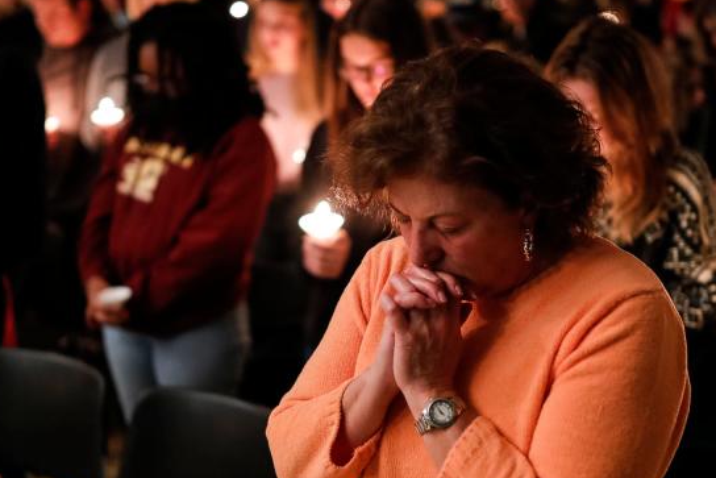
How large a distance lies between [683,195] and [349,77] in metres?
1.09

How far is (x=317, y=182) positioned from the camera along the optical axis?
11.2 ft

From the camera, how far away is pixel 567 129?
133 cm

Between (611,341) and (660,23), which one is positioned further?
(660,23)

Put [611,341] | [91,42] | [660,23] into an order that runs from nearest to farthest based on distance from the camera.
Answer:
[611,341], [91,42], [660,23]

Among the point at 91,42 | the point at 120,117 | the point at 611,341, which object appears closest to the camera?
the point at 611,341

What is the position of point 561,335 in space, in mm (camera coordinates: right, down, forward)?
(227, 107, 1312)

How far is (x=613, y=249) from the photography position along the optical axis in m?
1.37

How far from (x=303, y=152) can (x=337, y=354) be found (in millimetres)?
2743

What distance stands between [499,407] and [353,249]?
180 cm

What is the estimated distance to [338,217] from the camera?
2.54 meters

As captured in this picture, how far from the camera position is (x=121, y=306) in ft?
10.2

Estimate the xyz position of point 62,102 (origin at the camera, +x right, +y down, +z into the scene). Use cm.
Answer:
(-132, -61, 522)

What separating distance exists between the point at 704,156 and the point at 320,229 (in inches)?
119

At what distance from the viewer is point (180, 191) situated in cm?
314

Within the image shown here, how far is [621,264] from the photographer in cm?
134

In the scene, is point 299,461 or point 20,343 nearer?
point 299,461

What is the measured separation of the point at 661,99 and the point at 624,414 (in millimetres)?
1459

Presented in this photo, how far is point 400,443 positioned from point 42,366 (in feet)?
6.62

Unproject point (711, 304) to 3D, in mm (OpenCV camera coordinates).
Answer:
(747, 140, 2503)

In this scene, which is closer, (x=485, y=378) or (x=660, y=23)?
(x=485, y=378)

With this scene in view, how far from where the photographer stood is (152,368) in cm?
331

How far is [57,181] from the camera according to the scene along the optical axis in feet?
17.0
